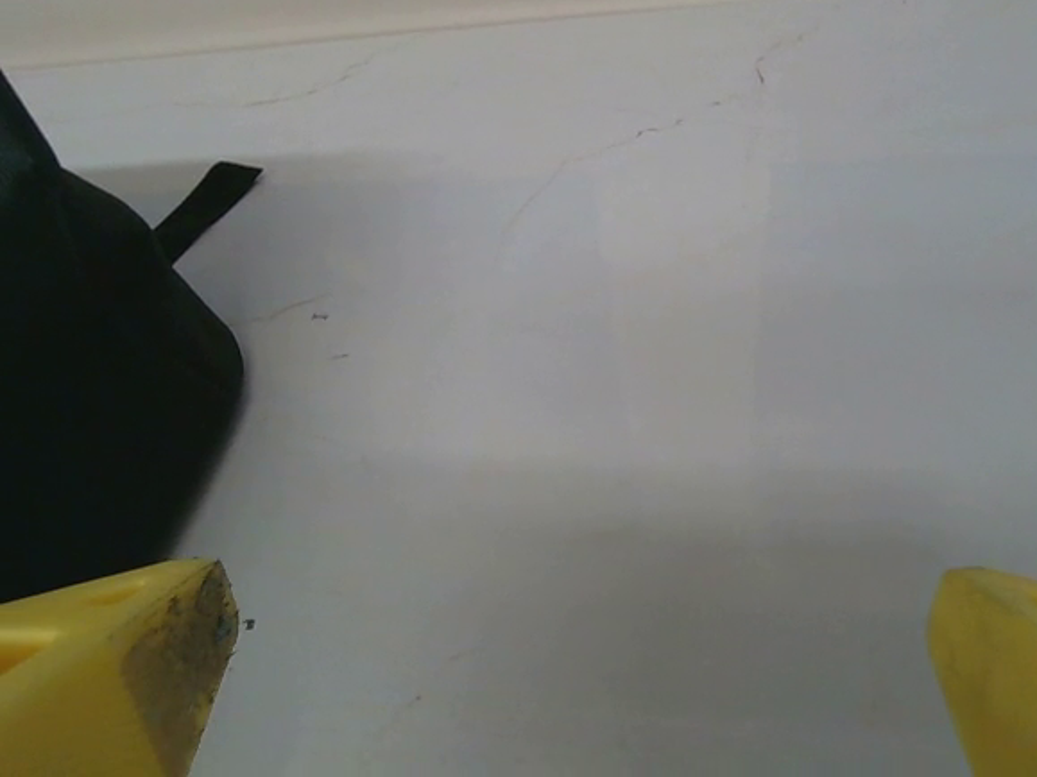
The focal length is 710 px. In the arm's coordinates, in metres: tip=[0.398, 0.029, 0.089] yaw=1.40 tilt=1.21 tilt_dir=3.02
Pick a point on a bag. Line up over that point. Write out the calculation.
Bag: at (120, 369)
Where the gripper would land: (624, 744)
Error right in the picture ~ -0.124 m
Error up in the picture ~ 0.080 m
Picture right, in the arm's axes = (cos(yaw), sin(yaw)) = (cos(1.40), sin(1.40)) = (0.170, 0.985)
Picture up, in the arm's axes = (-sin(yaw), cos(yaw)) = (-0.985, 0.170)
Move = error right * picture right + error up * picture up = -0.124 * (0.170, 0.985) + 0.080 * (-0.985, 0.170) = (-0.100, -0.109) m
New position = tip + move = (0.398, 0.029) + (-0.100, -0.109) = (0.298, -0.080) m
Distance to move = sqrt((-0.100)**2 + (-0.109)**2) = 0.148 m
Lined up to begin with (within 0.02 m)? 0.148 >= 0.02, so no
